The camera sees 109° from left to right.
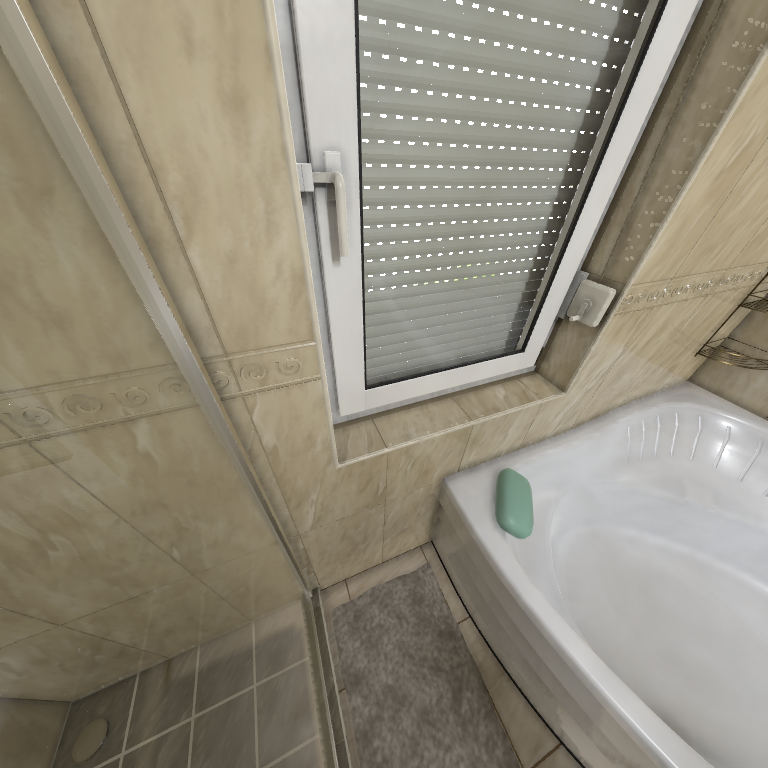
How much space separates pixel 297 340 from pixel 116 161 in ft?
0.926

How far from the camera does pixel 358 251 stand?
0.559 metres

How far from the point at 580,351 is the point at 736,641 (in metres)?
1.287

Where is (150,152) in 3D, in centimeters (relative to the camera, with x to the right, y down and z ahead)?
(-24.9, -24.7, 29.2)

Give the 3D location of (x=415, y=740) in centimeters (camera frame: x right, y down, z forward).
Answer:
(10.9, 123.2, 94.7)

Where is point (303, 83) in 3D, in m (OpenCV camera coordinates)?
(-0.115, -0.431, 0.393)

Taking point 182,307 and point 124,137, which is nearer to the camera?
point 124,137

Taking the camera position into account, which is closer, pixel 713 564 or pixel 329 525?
pixel 329 525

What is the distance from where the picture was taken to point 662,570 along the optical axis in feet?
3.998

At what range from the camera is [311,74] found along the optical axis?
0.390 meters

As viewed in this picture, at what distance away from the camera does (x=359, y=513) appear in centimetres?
96.3

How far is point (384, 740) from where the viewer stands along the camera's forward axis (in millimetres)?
946

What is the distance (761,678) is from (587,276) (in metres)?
1.547

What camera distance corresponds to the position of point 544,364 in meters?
1.067

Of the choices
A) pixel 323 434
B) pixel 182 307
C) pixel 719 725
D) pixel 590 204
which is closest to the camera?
pixel 182 307

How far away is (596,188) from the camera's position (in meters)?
0.684

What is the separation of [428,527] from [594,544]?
0.782m

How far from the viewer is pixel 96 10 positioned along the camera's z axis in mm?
234

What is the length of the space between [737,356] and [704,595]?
3.447ft

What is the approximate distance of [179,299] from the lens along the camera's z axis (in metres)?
0.381

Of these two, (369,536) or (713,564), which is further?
(713,564)

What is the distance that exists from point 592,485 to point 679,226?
3.449 feet

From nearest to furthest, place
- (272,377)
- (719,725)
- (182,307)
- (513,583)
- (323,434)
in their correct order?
(182,307) → (272,377) → (323,434) → (513,583) → (719,725)
